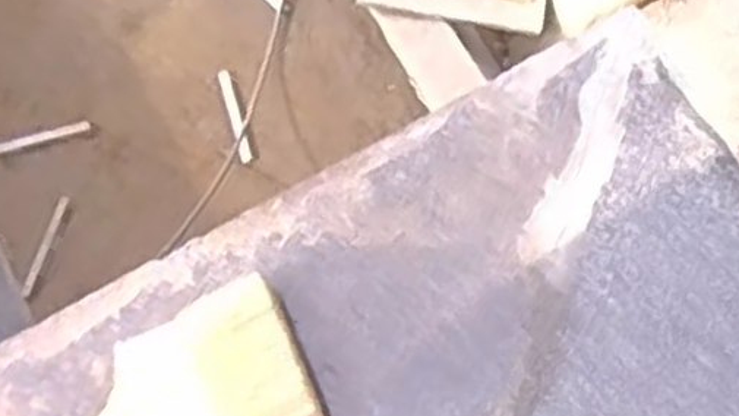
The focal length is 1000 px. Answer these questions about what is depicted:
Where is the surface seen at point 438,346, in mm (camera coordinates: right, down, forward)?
(41, 83, 603)

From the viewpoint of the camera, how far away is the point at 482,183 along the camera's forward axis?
0.64 meters

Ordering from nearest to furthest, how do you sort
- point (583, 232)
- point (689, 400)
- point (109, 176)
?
point (689, 400) < point (583, 232) < point (109, 176)

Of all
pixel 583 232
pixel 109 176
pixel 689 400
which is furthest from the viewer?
pixel 109 176

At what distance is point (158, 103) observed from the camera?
2.06 m

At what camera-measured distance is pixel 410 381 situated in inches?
23.55

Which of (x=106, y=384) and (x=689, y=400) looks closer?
(x=689, y=400)

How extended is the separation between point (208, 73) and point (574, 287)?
5.004 feet

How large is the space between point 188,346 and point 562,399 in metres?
0.22

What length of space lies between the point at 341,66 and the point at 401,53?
12.7 cm

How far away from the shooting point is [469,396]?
0.58 meters

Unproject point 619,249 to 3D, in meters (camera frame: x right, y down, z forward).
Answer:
(0.153, 0.025, 0.603)

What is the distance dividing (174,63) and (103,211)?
1.036ft

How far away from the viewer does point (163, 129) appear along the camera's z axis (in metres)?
2.02

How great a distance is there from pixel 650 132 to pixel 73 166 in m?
1.57

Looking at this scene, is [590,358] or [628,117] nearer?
[590,358]

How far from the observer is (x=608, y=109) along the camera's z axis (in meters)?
0.65

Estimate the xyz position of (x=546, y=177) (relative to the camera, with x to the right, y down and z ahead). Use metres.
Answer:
(0.112, -0.020, 0.634)

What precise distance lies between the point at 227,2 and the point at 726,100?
99.0cm

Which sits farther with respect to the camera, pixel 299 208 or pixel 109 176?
pixel 109 176

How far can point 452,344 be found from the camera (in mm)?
601

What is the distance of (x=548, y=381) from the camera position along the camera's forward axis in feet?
1.89

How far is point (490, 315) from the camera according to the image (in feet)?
1.98
